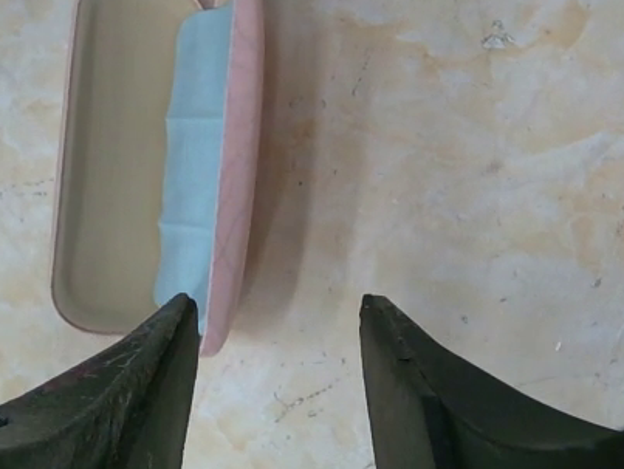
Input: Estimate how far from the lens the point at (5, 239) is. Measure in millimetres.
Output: 329mm
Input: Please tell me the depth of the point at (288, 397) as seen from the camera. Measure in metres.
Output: 0.270m
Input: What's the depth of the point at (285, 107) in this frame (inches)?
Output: 10.7in
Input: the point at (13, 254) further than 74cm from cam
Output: no
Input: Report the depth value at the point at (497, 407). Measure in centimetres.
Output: 8.0cm
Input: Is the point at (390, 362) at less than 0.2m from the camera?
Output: yes
